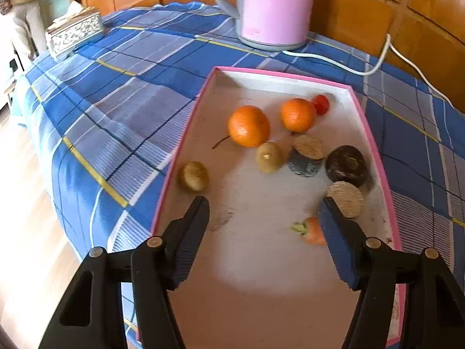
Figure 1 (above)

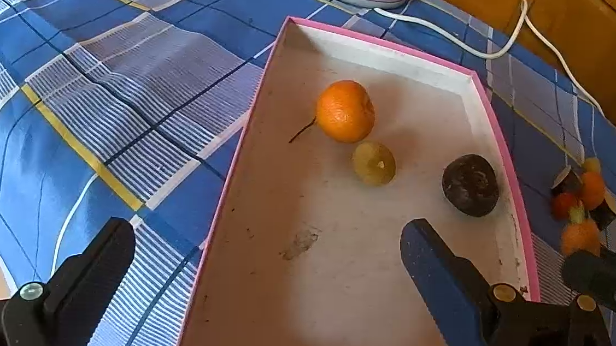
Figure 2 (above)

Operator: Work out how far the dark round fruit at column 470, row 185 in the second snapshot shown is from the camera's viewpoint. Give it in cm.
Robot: 18.7 cm
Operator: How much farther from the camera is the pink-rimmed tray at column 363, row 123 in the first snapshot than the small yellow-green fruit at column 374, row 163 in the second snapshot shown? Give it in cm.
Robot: 3.3 cm
